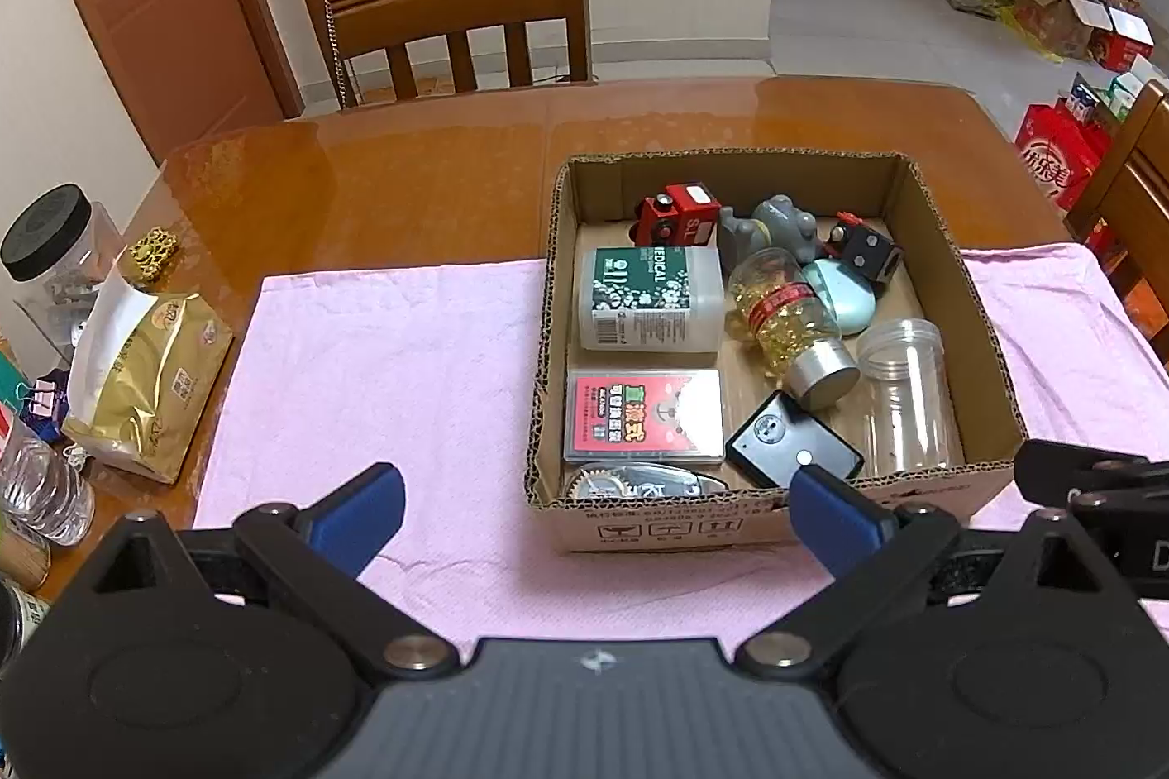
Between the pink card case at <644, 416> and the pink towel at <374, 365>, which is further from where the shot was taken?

pink towel

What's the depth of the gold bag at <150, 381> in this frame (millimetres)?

340

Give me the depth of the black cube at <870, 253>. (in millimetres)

363

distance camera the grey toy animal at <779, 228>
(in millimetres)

386

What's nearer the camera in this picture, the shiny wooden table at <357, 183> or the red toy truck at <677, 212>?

red toy truck

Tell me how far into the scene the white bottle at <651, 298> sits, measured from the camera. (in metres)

0.343

